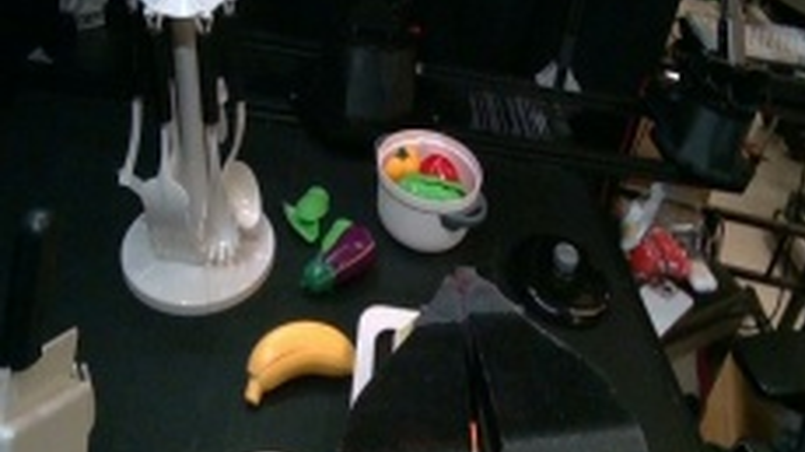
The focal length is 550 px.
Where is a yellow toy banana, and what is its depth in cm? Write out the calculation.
Pixel: (295, 348)
Edges: (249, 371), (345, 339)
Span in pixels = sqrt((345 - 249)^2 + (371 - 339)^2) = 101 px
Actual span: about 7.6 cm
Distance = focal length * actual span / span in pixels = 550 * 7.6 / 101 = 41.4 cm
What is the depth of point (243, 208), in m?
0.506
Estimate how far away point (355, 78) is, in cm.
68.0
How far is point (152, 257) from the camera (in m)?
0.488
